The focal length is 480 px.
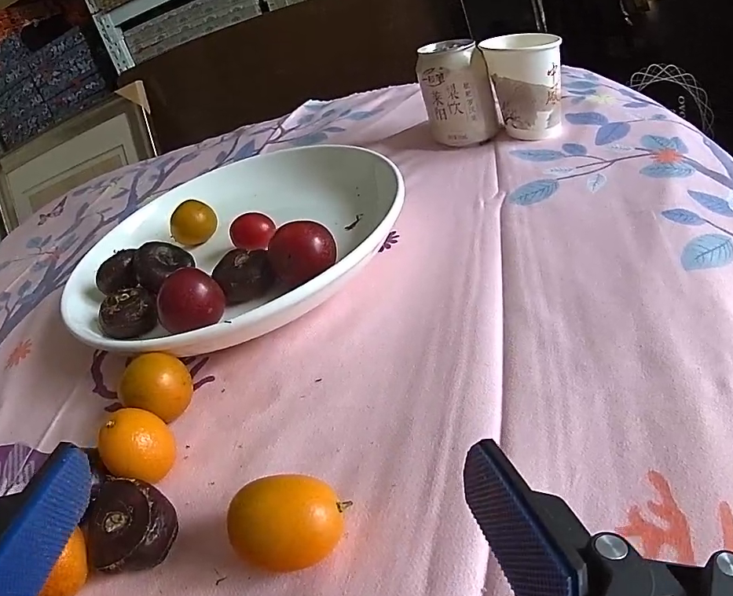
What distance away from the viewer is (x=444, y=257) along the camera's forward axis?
0.937ft

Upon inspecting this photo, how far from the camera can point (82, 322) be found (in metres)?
0.276

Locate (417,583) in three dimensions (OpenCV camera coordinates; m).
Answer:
(0.020, 0.092, 0.139)

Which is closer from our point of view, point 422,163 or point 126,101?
point 422,163

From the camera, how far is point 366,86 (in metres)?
1.112

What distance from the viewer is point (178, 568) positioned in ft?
0.522

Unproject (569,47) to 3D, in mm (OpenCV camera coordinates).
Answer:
(497, -571, 950)

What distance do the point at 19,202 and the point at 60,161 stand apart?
9.00 inches

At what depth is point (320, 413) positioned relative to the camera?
0.705ft

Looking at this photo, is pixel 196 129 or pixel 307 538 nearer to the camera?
pixel 307 538

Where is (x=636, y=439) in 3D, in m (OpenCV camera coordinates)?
(0.105, 0.051, 0.158)

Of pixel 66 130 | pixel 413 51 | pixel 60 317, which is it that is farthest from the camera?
pixel 66 130

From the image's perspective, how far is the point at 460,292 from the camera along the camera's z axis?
0.843 ft

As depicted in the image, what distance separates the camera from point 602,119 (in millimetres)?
376

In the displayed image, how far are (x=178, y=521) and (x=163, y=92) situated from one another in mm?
1241

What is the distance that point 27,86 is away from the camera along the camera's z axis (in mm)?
1168

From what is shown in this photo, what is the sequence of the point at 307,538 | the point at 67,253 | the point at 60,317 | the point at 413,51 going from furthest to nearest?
the point at 413,51 → the point at 67,253 → the point at 60,317 → the point at 307,538

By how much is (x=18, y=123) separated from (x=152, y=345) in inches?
61.97

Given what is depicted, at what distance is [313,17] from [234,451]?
111.5 centimetres

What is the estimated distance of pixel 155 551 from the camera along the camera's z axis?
0.511ft

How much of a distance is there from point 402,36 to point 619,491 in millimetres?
1124

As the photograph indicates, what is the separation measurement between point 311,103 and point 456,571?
0.626 metres
